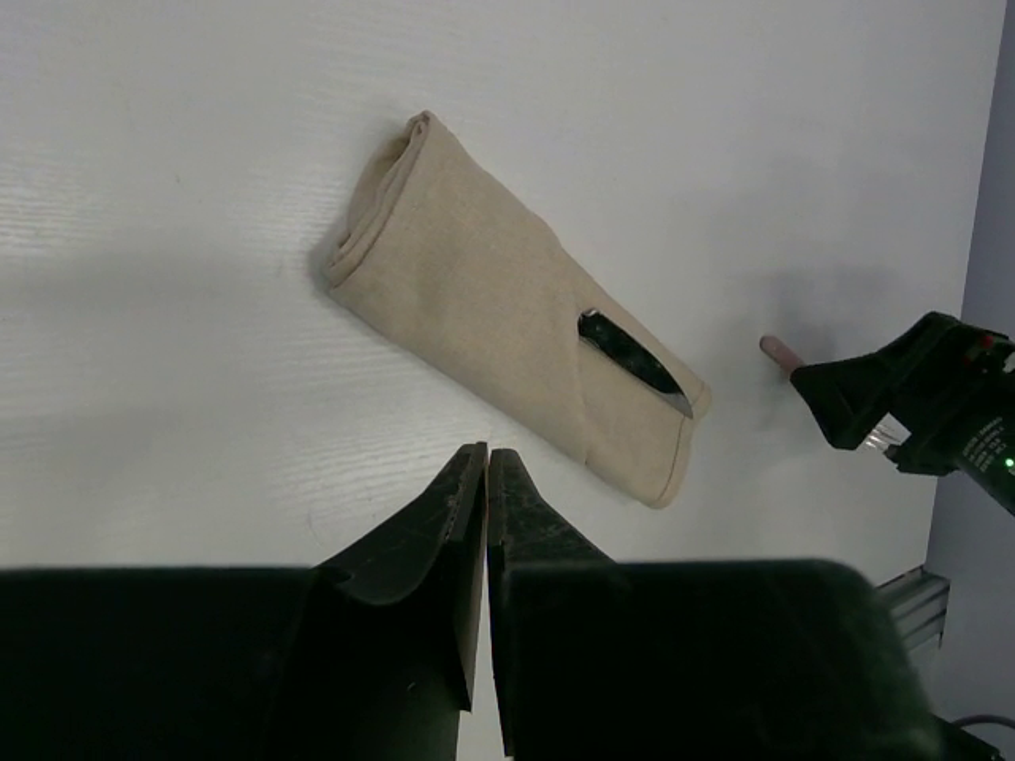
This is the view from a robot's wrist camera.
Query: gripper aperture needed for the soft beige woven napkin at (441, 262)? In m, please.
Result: Probably around 0.087 meters.
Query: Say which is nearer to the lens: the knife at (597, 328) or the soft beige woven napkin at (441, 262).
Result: The soft beige woven napkin, it seems.
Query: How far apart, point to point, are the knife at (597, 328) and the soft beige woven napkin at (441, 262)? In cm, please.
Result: About 10.2 centimeters.
